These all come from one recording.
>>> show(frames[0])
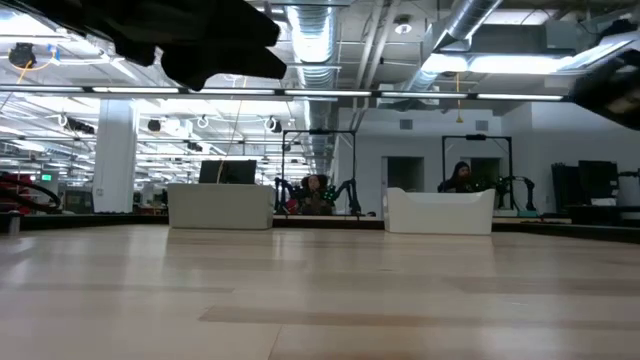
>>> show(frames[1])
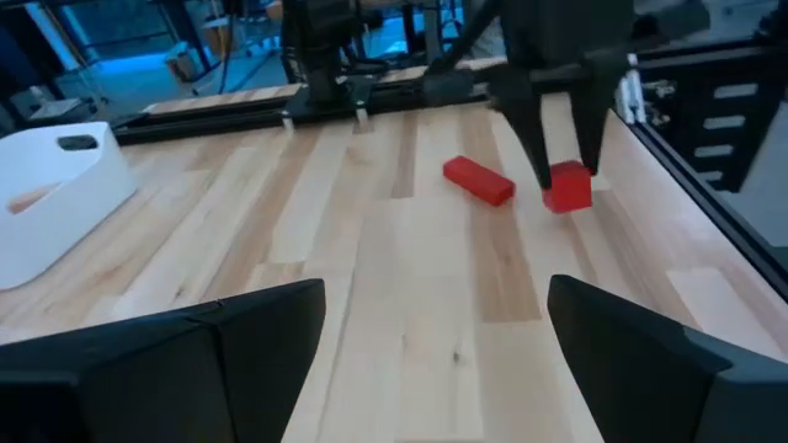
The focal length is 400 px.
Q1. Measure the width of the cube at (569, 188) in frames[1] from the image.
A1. About 2.9 cm.

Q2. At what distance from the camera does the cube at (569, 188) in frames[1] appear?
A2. The camera is 30.1 cm from the cube at (569, 188) in frames[1].

